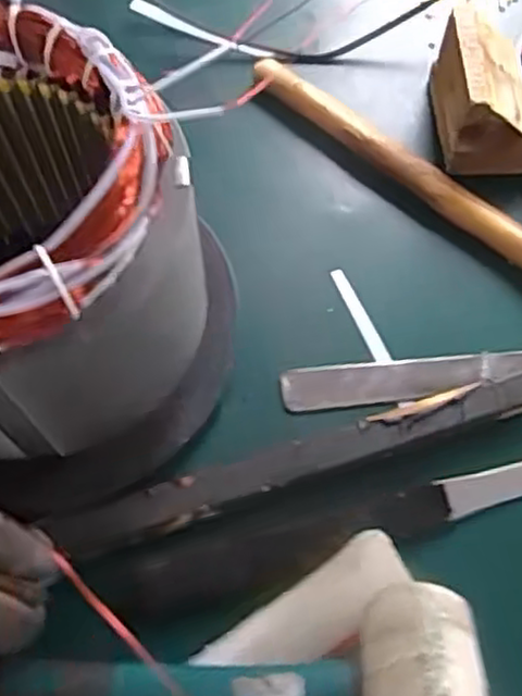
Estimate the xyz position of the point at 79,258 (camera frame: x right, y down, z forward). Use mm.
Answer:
(-59, -31, 247)

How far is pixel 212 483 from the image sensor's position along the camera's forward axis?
14.98 inches

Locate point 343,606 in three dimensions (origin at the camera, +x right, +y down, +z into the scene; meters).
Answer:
(0.038, 0.113, 0.354)

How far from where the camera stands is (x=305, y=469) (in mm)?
392

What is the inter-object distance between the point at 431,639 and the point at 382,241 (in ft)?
0.749

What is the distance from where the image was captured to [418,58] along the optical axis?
1.673 feet

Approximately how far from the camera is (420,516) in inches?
15.16

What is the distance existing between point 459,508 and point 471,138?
212mm

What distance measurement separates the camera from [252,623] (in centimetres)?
36.0

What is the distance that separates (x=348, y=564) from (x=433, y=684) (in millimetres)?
72

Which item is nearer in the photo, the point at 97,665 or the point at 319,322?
the point at 97,665

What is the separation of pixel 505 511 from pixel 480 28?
279 millimetres

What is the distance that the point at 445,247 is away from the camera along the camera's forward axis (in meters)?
0.455

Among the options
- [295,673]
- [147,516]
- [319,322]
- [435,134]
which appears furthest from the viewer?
[435,134]

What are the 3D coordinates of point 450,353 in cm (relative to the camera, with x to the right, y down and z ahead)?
(10.8, 0.1, 42.4)

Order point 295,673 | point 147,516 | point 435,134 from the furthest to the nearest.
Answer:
point 435,134, point 147,516, point 295,673

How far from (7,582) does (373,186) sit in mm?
296

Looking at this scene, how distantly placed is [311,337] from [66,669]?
199mm

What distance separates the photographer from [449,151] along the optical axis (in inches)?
17.88

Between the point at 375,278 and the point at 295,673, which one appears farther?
the point at 375,278

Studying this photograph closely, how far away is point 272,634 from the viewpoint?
14.02 inches

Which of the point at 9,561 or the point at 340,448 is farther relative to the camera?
the point at 340,448

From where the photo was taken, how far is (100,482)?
394 millimetres
